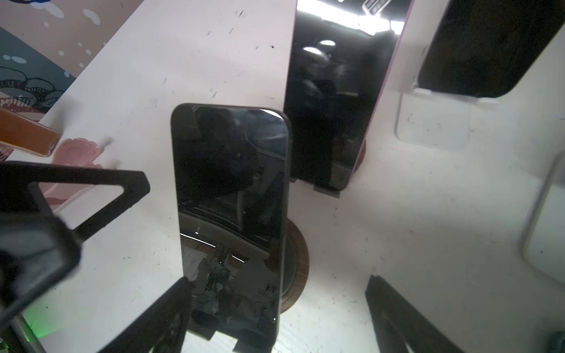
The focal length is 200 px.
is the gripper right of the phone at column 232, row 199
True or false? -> true
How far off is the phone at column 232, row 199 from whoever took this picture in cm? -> About 11.5 cm from the camera.
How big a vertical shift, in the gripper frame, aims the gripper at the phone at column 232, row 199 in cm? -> Estimate: 2.5 cm up.
